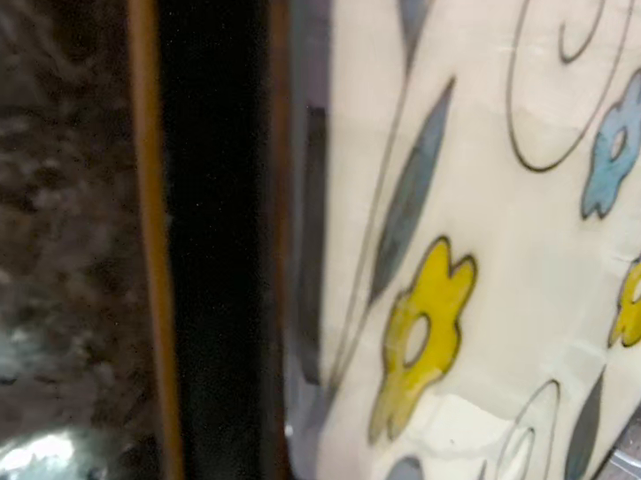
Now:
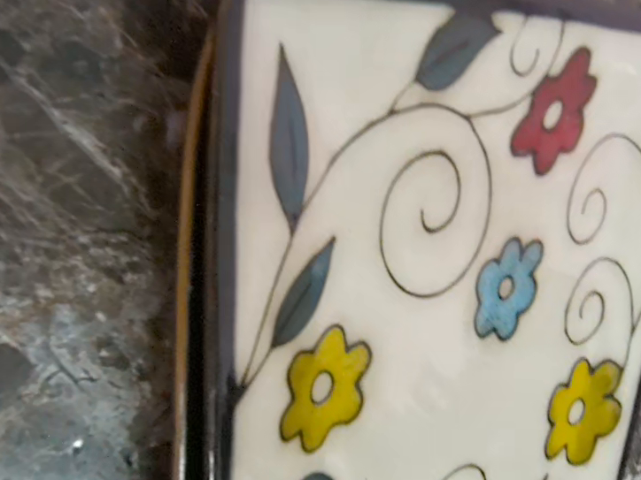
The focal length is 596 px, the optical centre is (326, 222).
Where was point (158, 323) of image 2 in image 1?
[112, 269]
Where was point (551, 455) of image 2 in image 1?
[611, 343]
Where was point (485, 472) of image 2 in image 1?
[560, 383]
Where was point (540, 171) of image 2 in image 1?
out of view
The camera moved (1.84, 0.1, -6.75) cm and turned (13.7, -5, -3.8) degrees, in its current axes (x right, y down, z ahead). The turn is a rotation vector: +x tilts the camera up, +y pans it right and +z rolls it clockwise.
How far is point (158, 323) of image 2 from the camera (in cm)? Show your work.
In image 1: (112, 269)
Lens distortion: small
With the camera's turn undone = (112, 269) rotated by (-13.7, 5, 3.8) degrees = (154, 401)
Parallax in y = 401 − 323 = 78 px
Pixels from centre = 401 − 222 = 179 px
Depth = (focal length × move down − pixels from centre × move ahead) ÷ parallax = (596 × 0.1 − 179 × (-6.75)) ÷ 78 = (59.6 − (-1208.25)) ÷ 78 = 1267.85 ÷ 78 = 16.3 cm
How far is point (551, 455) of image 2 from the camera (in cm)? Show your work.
In image 1: (611, 343)
Lens distortion: small, but non-square pixels can throw off triangulation
Depth ≈ 24.2 cm
